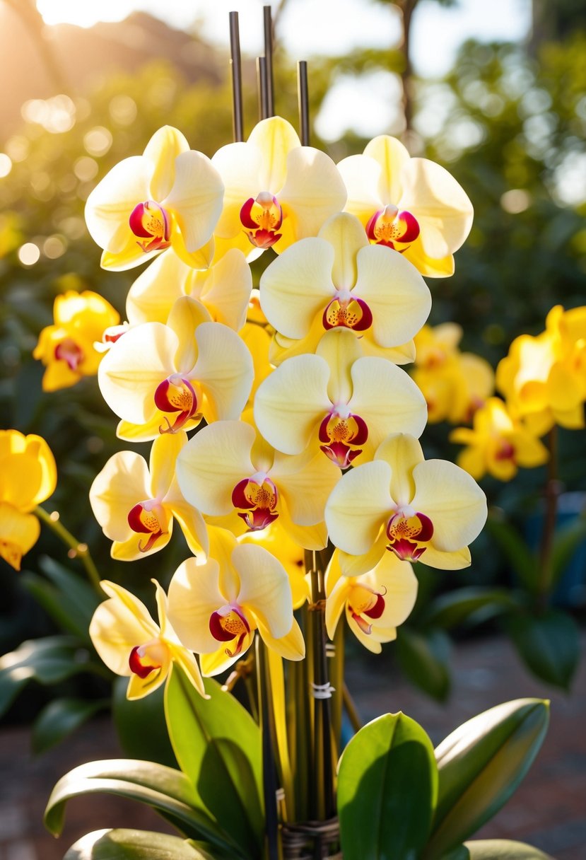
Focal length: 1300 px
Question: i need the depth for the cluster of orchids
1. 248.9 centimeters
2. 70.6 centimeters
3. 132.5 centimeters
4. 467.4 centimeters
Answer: 2

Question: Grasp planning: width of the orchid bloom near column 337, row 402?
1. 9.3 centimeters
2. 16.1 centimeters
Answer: 1

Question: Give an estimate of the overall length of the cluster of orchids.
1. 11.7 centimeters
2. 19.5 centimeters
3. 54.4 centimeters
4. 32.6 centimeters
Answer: 4

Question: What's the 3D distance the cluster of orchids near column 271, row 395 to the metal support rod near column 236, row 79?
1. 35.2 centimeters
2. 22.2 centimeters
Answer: 2

